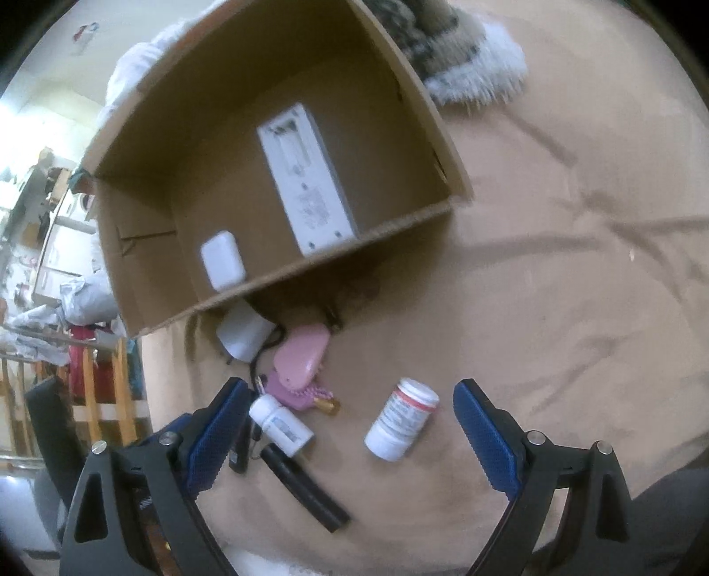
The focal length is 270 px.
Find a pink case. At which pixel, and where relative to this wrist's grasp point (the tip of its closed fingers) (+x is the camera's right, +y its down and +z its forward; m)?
(301, 354), offset (-0.033, -0.004, 0.056)

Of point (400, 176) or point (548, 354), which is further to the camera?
point (400, 176)

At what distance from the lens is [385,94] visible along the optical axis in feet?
0.506

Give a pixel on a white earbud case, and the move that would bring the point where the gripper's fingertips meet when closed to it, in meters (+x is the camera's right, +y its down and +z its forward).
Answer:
(223, 259), offset (-0.109, -0.078, 0.089)

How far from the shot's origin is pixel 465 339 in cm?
15.3

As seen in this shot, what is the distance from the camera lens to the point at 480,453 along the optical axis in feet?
0.255

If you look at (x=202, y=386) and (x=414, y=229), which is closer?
(x=414, y=229)

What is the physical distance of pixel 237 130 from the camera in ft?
0.646

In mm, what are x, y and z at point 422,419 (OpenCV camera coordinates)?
(41, 63, 140)

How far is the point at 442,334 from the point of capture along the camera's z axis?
0.159 metres

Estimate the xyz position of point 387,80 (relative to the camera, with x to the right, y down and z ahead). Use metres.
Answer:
(0.029, -0.167, 0.149)

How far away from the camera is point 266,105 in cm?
18.2

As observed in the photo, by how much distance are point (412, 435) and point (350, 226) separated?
135 mm

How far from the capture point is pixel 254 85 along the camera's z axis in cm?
16.0

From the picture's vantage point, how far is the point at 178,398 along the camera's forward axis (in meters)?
0.271

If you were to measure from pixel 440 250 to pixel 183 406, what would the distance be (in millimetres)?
311

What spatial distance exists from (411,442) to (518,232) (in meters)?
0.145

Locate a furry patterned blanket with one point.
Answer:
(456,48)

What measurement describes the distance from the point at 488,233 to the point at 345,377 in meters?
0.134

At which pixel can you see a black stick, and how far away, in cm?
[303,489], 16.2 cm

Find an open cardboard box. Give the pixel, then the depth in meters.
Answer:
(146,283), 0.202 meters

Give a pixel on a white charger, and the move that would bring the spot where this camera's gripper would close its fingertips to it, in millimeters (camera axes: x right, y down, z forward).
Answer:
[243, 330], offset (-82, -19, 71)

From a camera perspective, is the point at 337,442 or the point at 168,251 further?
the point at 168,251
